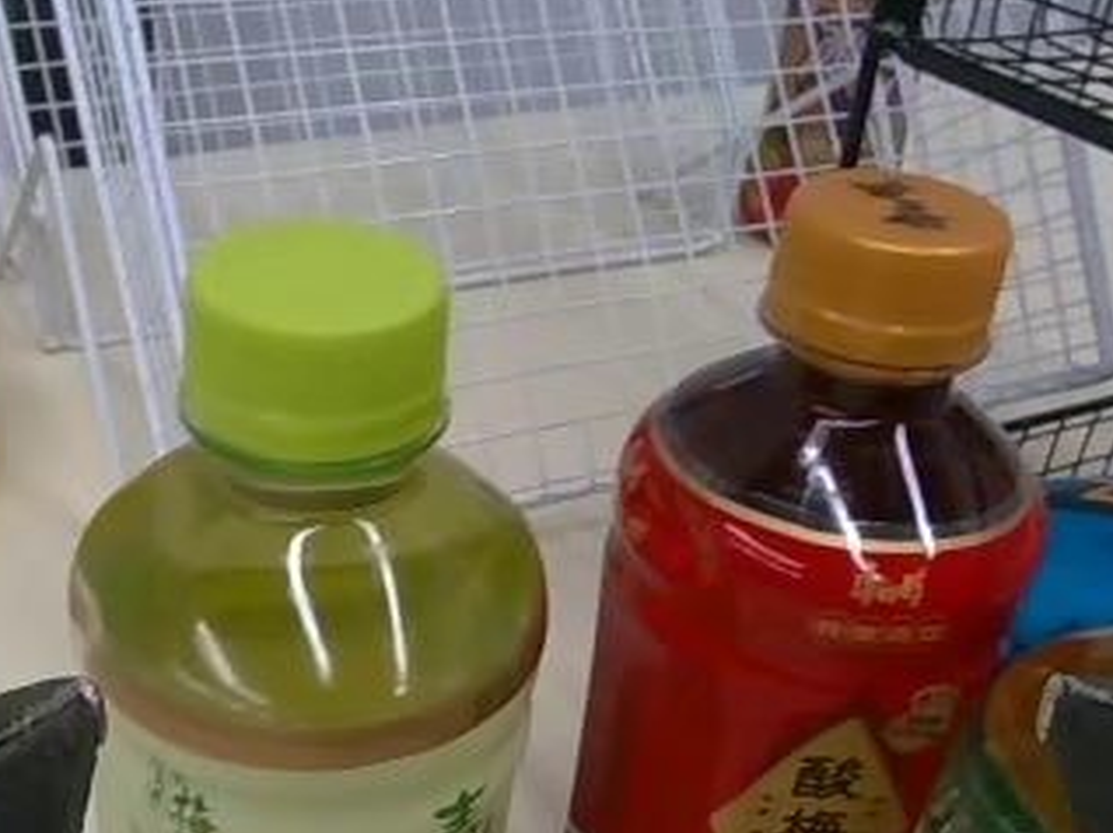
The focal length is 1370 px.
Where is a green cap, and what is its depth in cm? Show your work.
Position in the image: (320, 316)
Edges: (187, 341), (446, 341)
Size in pixels = 446 - 187 = 259 px
True size ≈ 2.9 cm
Depth = focal length · true size / size in pixels = 1370 · 2.9 / 259 = 15.3 cm
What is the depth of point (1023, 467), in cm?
19.9
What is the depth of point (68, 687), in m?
0.10
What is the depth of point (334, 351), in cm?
14.7
